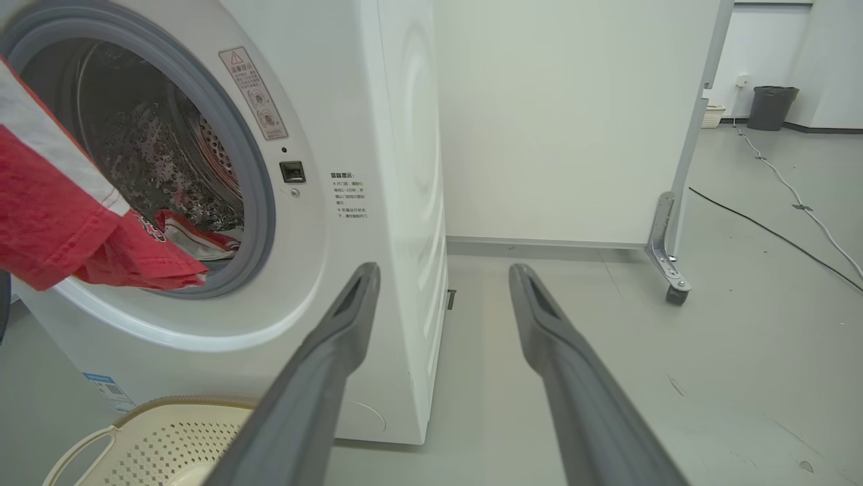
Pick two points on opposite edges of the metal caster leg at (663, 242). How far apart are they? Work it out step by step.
True size ≈ 25.1 cm
Edges: (657, 207), (674, 303)
Apparent size = sqrt((674 - 657)^2 + (303 - 207)^2) = 97 px
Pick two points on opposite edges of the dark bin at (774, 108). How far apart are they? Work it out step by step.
True size ≈ 24.1 cm
Edges: (752, 104), (788, 111)
Apparent size = sqrt((788 - 752)^2 + (111 - 104)^2) = 37 px
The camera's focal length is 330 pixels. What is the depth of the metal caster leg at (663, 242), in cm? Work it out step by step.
Depth = focal length * true size / apparent size = 330 * 25.1 / 97 = 85.4 cm
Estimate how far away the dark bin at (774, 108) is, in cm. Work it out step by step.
Depth = focal length * true size / apparent size = 330 * 24.1 / 37 = 214.9 cm
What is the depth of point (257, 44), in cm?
25.0
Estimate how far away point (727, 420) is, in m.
0.545
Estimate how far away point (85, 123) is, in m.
0.406
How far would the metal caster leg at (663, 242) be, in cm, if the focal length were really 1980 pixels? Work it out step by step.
Depth = focal length * true size / apparent size = 1980 * 25.1 / 97 = 512.4 cm
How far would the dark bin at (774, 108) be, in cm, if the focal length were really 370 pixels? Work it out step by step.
Depth = focal length * true size / apparent size = 370 * 24.1 / 37 = 241.0 cm
